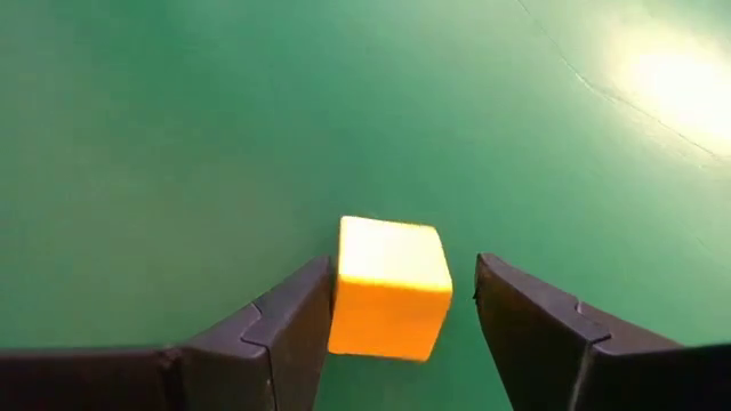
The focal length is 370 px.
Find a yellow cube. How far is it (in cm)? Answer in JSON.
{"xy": [388, 285], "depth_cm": 9.0}
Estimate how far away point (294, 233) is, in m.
0.113
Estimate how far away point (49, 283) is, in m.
0.101
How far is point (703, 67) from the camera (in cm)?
14.8
